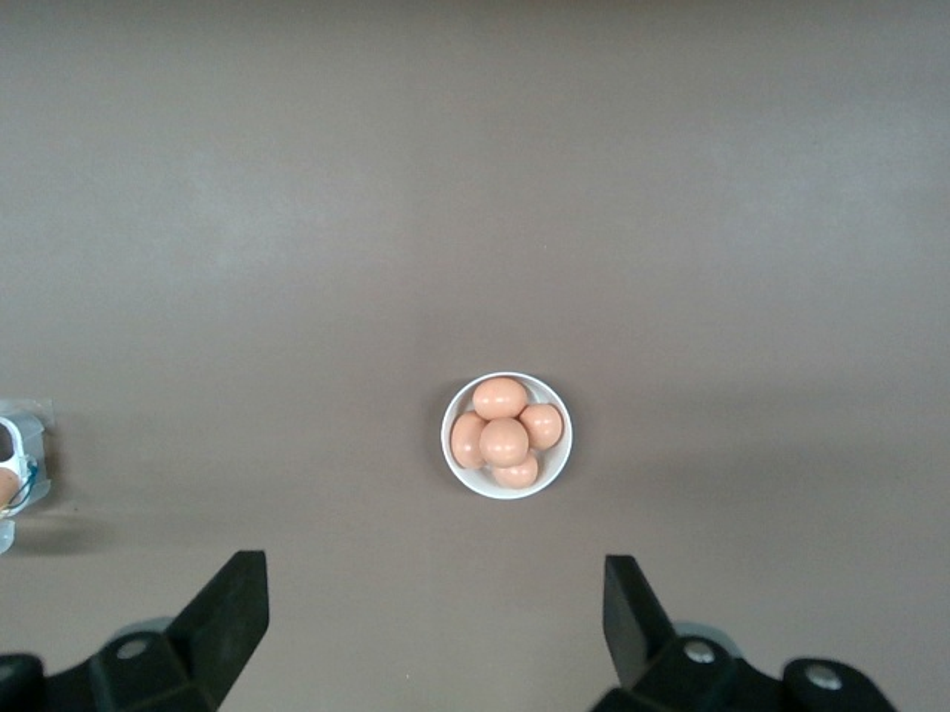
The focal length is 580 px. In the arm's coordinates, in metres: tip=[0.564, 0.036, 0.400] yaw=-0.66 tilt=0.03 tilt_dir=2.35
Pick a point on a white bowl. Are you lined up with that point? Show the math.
White bowl: at (552, 459)
Going straight down, the gripper lands at: (475, 378)
Error right in the picture ≈ 0.070 m
Error up in the picture ≈ -0.076 m
Picture right, in the arm's axes = (cos(yaw), sin(yaw)) = (cos(-0.66), sin(-0.66)) = (0.790, -0.613)
Picture up, in the arm's axes = (-sin(yaw), cos(yaw)) = (0.613, 0.790)
Move = error right × picture right + error up × picture up = 0.070 × (0.790, -0.613) + (-0.076) × (0.613, 0.790) = (0.009, -0.103) m
Goal = tip + move = (0.564, 0.036) + (0.009, -0.103) = (0.573, -0.067) m
Length of the move = √(0.009² + (-0.103)²) = 0.103 m
Lined up (within 0.02 m)? 0.103 ≥ 0.02, so no
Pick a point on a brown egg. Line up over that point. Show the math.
Brown egg: at (499, 396)
Going straight down, the gripper lands at: (475, 378)
Error right in the picture ≈ 0.021 m
Error up in the picture ≈ -0.015 m
Picture right, in the arm's axes = (cos(yaw), sin(yaw)) = (cos(-0.66), sin(-0.66)) = (0.790, -0.613)
Picture up, in the arm's axes = (-sin(yaw), cos(yaw)) = (0.613, 0.790)
Move = error right × picture right + error up × picture up = 0.021 × (0.790, -0.613) + (-0.015) × (0.613, 0.790) = (0.007, -0.025) m
Goal = tip + move = (0.564, 0.036) + (0.007, -0.025) = (0.571, 0.011) m
Length of the move = √(0.007² + (-0.025)²) = 0.026 m
Already lined up (within 0.02 m)? 0.026 ≥ 0.02, so no
